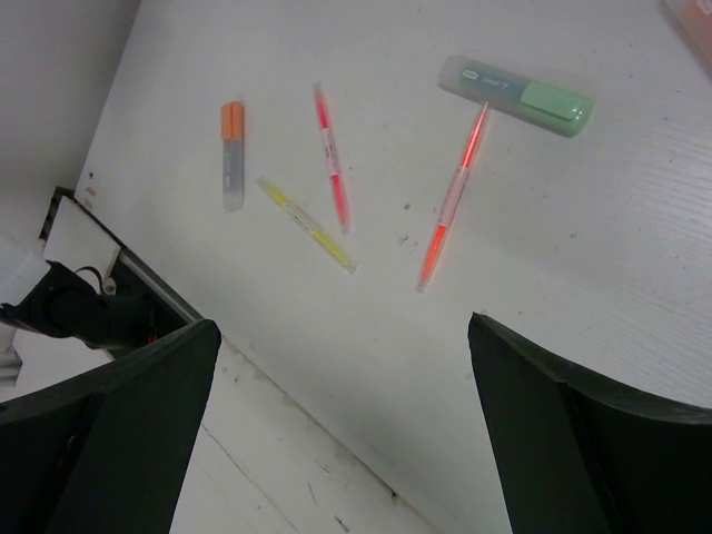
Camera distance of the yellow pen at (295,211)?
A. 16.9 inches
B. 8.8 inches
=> A
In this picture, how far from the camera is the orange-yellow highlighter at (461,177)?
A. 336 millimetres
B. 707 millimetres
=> A
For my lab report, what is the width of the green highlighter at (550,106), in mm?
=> 27 millimetres.
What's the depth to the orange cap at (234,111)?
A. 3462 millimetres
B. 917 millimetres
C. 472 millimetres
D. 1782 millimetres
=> C
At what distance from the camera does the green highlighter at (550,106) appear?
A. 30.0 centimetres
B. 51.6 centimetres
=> A
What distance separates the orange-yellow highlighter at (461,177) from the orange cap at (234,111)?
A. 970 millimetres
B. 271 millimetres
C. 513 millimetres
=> B
